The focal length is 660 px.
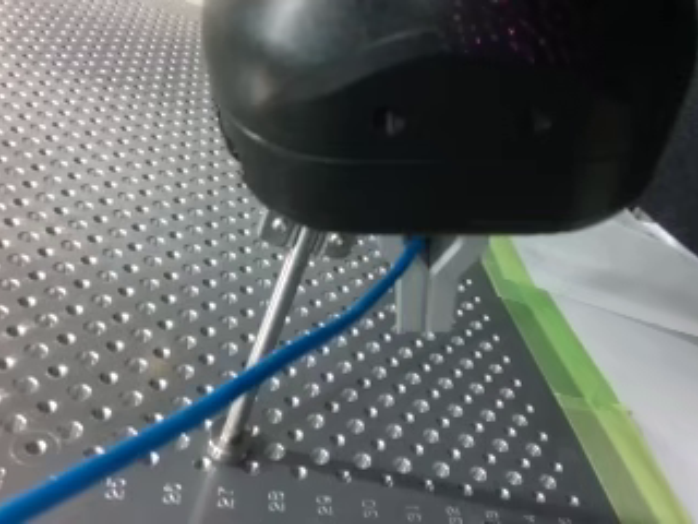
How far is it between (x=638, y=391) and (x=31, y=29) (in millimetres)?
540

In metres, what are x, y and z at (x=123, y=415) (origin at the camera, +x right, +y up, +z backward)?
(-0.091, -0.062, -0.270)

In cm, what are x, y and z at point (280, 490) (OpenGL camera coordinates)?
(-2.8, -9.2, -26.6)

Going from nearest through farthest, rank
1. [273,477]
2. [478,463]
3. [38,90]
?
1. [273,477]
2. [478,463]
3. [38,90]

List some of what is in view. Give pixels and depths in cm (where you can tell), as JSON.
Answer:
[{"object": "blue cable", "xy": [234, 387]}, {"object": "plain metal post", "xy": [267, 337], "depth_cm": 24.1}]

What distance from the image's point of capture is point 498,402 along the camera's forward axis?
36.4cm

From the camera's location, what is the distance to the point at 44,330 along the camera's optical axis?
0.294m

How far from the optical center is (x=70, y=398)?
0.884ft

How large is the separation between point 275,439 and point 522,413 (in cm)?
14.8

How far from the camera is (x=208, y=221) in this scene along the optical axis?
1.353ft

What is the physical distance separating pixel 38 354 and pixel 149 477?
0.254ft

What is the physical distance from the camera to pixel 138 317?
0.321m

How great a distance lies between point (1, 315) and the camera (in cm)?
29.7

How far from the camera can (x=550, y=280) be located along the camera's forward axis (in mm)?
520

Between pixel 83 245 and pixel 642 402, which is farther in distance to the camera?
pixel 642 402

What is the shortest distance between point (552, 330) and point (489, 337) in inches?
2.47

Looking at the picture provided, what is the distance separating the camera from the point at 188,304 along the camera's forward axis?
1.116ft

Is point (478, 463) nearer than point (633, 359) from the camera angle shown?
Yes
